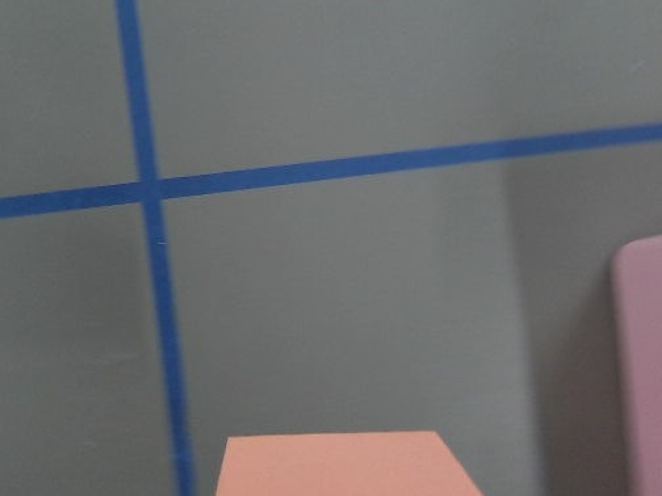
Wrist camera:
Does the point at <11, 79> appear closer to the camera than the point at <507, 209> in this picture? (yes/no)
Yes

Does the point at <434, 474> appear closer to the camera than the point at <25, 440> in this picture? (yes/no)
Yes

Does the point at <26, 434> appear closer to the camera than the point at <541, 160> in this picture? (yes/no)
Yes

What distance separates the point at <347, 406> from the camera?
Approx. 321 millimetres

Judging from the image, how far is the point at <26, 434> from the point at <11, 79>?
Approx. 172 millimetres

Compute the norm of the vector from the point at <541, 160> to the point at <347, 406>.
Approx. 170 millimetres

